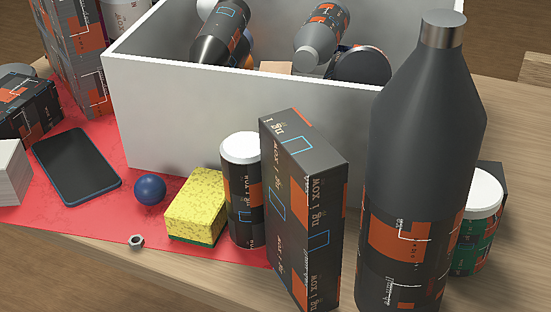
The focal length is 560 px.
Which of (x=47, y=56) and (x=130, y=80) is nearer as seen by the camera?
(x=130, y=80)

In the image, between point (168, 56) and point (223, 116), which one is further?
point (168, 56)

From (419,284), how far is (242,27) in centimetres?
42.2

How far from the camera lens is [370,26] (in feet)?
2.77

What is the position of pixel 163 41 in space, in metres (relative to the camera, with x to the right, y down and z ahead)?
(-0.156, -0.160, 0.776)

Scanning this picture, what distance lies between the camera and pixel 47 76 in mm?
954

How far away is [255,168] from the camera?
0.56 meters

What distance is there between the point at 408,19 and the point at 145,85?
1.322 feet

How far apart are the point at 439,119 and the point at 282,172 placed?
0.15 meters

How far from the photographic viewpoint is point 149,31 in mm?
735

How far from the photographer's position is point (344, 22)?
75.1 cm

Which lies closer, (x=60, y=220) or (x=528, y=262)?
(x=528, y=262)

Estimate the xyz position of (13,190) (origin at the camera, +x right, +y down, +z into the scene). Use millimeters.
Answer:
(-322, 43, 685)

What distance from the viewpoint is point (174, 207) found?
63.4 cm

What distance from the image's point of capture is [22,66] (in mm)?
909

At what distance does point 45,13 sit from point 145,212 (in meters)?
0.35

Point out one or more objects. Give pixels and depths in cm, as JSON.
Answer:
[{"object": "phone", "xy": [75, 167], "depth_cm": 74.5}, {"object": "can", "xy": [363, 66], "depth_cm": 62.4}, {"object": "box", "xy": [303, 208], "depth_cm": 46.8}]

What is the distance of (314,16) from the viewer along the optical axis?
28.61 inches
